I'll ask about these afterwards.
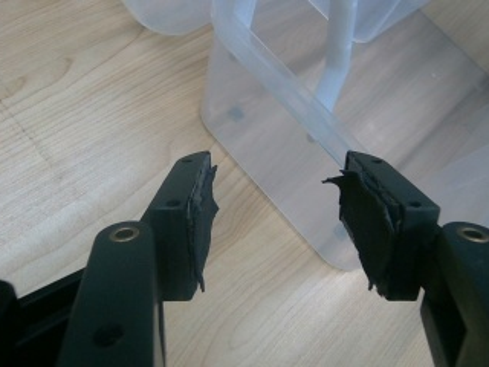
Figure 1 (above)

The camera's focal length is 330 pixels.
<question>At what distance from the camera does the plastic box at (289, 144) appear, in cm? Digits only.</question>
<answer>19.3</answer>
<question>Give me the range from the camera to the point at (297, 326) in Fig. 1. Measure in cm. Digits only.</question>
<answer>21.2</answer>
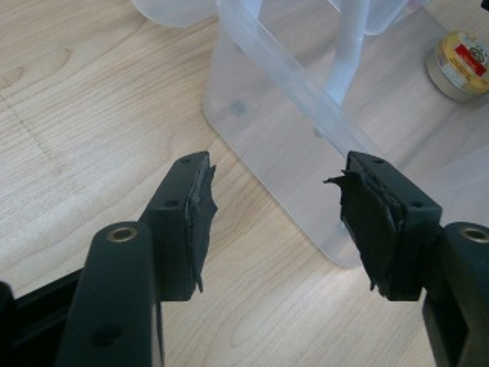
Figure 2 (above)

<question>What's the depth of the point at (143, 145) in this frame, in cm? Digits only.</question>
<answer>22.7</answer>
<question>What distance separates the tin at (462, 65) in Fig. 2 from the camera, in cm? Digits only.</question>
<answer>30.7</answer>
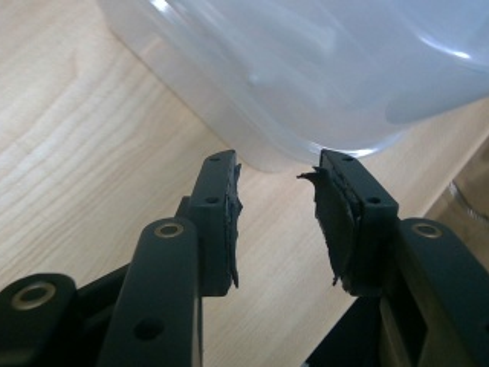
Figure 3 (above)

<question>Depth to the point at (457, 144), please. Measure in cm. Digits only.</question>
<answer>25.9</answer>
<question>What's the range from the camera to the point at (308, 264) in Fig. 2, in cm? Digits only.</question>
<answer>22.5</answer>
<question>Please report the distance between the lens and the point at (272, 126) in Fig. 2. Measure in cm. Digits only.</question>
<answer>19.5</answer>
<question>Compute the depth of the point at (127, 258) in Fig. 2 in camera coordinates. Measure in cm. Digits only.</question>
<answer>6.6</answer>
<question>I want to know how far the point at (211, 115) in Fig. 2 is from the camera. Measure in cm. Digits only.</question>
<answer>23.5</answer>
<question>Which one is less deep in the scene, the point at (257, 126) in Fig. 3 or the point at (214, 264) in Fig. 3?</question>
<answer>point at (214, 264) in Fig. 3</answer>
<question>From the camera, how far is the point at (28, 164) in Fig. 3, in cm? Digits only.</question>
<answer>21.3</answer>
